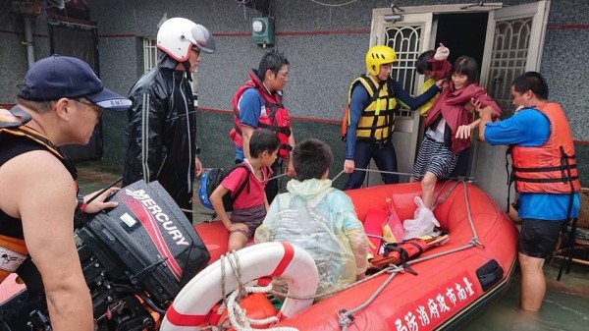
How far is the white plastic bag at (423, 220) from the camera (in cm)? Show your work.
Edges: (417, 196), (417, 238)
True size: about 32.2 cm
Size in pixels = 238 - 196 = 42 px
Focal length: about 410 px
Distance from the camera = focal length * true size / size in pixels = 410 * 32.2 / 42 = 314.3 cm
